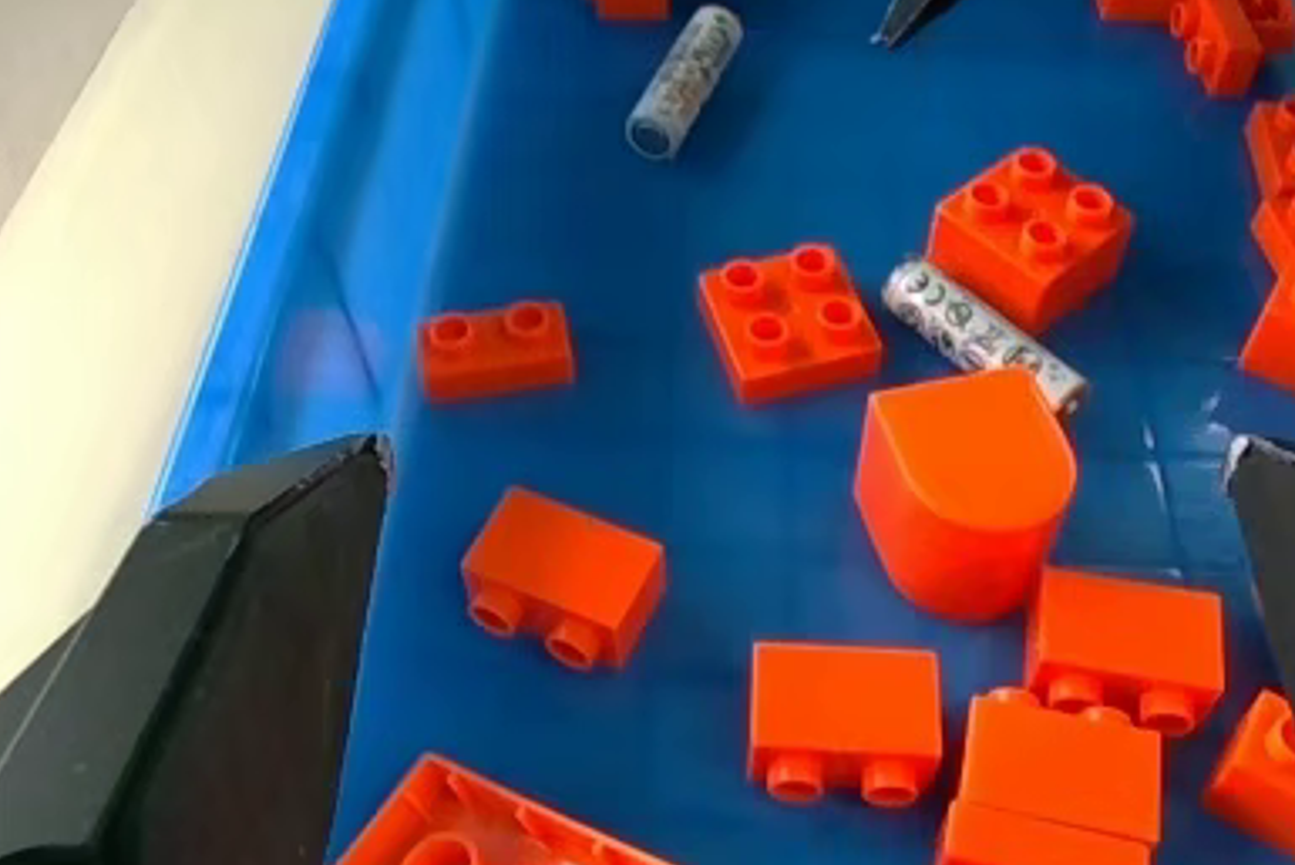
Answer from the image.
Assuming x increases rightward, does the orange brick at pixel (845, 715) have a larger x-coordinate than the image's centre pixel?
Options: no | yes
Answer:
yes
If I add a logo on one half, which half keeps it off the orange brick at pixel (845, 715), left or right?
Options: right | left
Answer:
left
